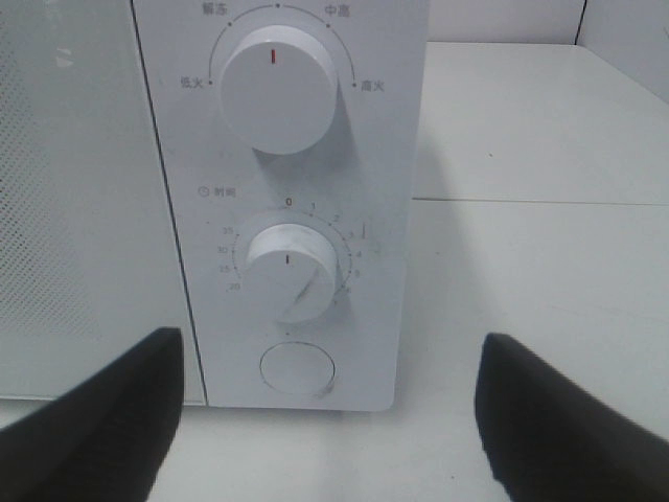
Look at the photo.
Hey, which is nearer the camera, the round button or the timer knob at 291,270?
The timer knob
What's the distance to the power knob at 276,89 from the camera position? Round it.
16 centimeters
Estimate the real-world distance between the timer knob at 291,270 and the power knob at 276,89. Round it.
7 centimeters
